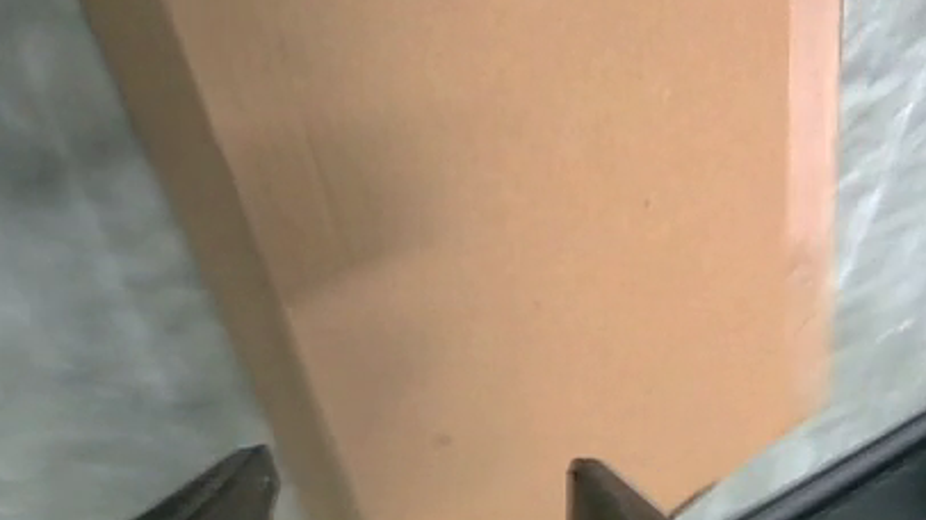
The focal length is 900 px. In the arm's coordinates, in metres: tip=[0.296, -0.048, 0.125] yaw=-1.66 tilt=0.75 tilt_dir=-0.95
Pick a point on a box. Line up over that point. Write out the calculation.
Box: pixel (480, 83)
Where the gripper would land: (264, 351)
Offset right in the image ~ 0.046 m
Offset up in the image ~ 0.055 m
Image right, in the arm's axes = (cos(yaw), sin(yaw)) = (cos(-1.66), sin(-1.66)) = (-0.089, -0.996)
Image up, in the arm's axes = (-sin(yaw), cos(yaw)) = (0.996, -0.089)
Move = offset right * image right + offset up * image up = 0.046 * (-0.089, -0.996) + 0.055 * (0.996, -0.089) = (0.051, -0.051) m
Target = tip + move = (0.296, -0.048) + (0.051, -0.051) = (0.347, -0.099) m
Length of the move = sqrt(0.051**2 + (-0.051)**2) = 0.072 m
Lined up already (within 0.02 m)? 0.072 >= 0.02, so no
